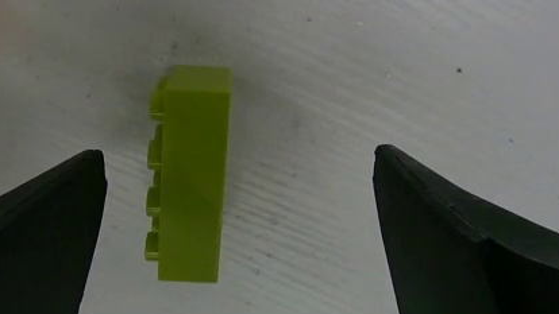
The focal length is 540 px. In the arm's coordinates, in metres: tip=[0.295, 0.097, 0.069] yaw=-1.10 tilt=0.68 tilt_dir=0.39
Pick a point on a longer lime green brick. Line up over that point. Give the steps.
Longer lime green brick: at (191, 103)
Where the gripper would land: (235, 123)
Offset right in the image ≈ -0.014 m
Offset up in the image ≈ 0.015 m
Image right, in the arm's axes = (cos(yaw), sin(yaw)) = (cos(-1.10), sin(-1.10)) = (0.454, -0.891)
Image up, in the arm's axes = (-sin(yaw), cos(yaw)) = (0.891, 0.454)
Move = offset right × image right + offset up × image up = -0.014 × (0.454, -0.891) + 0.015 × (0.891, 0.454) = (0.007, 0.019) m
Target = tip + move = (0.295, 0.097) + (0.007, 0.019) = (0.302, 0.116) m
Length of the move = √(0.007² + 0.019²) = 0.02025 m
Lined up before moving (within 0.02 m)? 0.02025 ≥ 0.02, so no
